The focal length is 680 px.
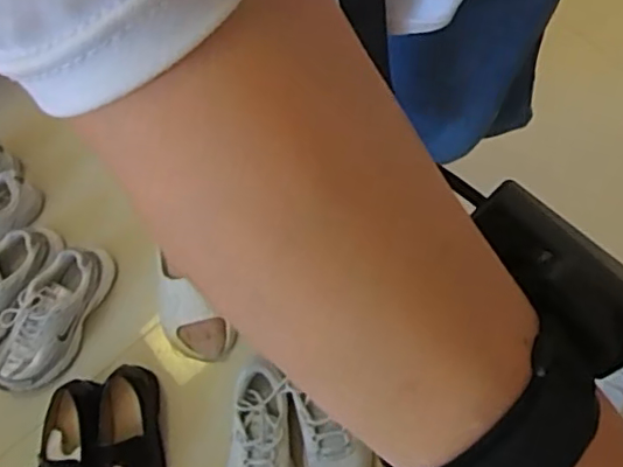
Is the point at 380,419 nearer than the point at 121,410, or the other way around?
the point at 380,419

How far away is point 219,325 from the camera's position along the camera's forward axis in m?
1.08

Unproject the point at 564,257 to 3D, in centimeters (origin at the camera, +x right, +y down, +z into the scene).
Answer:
(7.9, 0.7, 21.0)

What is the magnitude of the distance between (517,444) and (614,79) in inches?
50.57

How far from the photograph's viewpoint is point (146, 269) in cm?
113.9

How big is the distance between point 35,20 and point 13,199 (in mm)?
1072

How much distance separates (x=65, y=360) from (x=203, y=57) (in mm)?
1025

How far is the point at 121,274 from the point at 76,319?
10.2 cm

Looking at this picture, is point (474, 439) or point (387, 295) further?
point (474, 439)

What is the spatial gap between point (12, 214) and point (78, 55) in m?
1.07

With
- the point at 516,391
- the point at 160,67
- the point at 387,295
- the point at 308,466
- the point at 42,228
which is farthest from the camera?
the point at 42,228

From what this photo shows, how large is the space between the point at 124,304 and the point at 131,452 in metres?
0.24

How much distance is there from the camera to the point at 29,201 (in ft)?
3.67

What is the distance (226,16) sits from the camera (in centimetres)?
13.2

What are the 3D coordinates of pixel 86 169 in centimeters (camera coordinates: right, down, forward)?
(-38.4, -11.1, 116.9)

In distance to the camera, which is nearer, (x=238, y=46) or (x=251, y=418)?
(x=238, y=46)

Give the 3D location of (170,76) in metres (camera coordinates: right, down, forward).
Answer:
(-0.027, -0.031, 0.131)

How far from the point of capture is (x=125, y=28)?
12.6 centimetres

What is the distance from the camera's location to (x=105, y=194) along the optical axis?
1161 millimetres

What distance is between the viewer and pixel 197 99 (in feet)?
0.44

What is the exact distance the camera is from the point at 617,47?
4.251 ft

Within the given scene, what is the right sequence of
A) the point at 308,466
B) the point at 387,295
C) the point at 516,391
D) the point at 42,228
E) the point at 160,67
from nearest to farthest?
the point at 160,67 < the point at 387,295 < the point at 516,391 < the point at 308,466 < the point at 42,228

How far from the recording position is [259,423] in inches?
38.05
